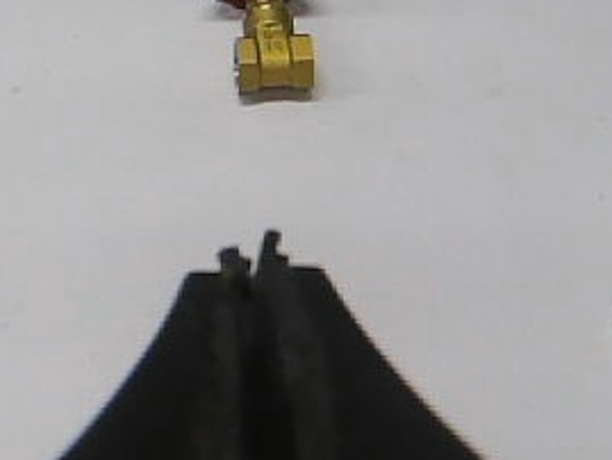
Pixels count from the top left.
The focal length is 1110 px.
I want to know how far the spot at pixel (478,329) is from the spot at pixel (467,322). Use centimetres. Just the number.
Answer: 0.5
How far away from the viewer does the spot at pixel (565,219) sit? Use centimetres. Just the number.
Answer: 45.5
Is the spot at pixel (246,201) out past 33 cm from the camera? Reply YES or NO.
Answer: YES
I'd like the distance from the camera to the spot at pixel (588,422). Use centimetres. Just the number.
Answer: 39.6
